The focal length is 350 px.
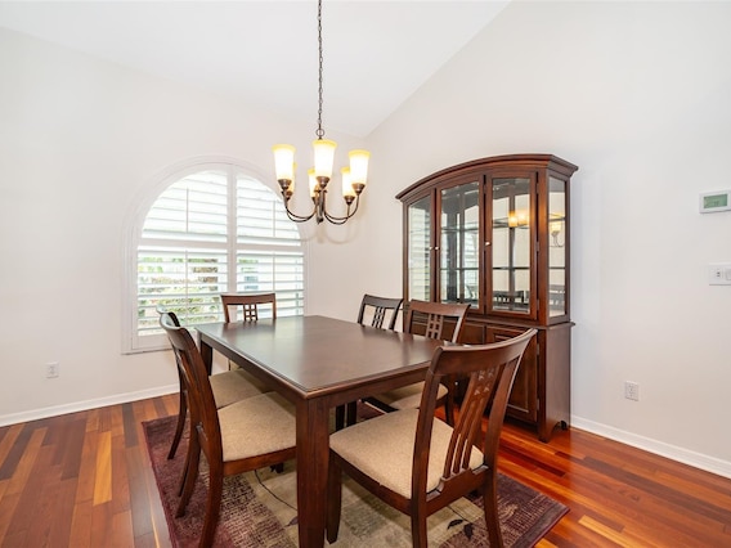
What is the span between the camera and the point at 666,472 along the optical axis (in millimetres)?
2079

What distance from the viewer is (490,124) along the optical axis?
10.3 ft

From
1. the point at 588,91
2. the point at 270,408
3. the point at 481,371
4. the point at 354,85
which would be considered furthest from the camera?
the point at 354,85

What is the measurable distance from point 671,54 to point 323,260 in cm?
321

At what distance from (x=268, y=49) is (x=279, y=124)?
2.69ft

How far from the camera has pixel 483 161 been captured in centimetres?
265

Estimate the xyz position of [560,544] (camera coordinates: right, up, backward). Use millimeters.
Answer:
(815, -1140, -1515)

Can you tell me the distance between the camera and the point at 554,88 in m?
2.75

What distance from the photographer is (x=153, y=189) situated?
2.99 meters

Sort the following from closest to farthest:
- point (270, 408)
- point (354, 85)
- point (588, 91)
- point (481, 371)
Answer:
1. point (481, 371)
2. point (270, 408)
3. point (588, 91)
4. point (354, 85)

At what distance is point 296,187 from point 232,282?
1.26 metres

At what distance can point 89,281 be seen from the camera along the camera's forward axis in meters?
2.75

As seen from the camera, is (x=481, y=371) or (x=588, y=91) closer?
(x=481, y=371)

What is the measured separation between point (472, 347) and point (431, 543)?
3.33 ft

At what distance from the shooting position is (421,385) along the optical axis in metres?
2.15

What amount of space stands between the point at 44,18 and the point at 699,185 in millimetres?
4460

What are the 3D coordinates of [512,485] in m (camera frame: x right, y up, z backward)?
(0.78, -1.13, -1.90)

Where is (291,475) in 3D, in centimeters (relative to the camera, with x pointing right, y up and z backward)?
(-42, -112, -192)

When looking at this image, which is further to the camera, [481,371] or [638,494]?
[638,494]

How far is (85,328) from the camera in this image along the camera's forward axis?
2747mm

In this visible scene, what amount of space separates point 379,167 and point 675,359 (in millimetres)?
3236

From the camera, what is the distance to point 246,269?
3.49m

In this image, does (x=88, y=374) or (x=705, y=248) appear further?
(x=88, y=374)
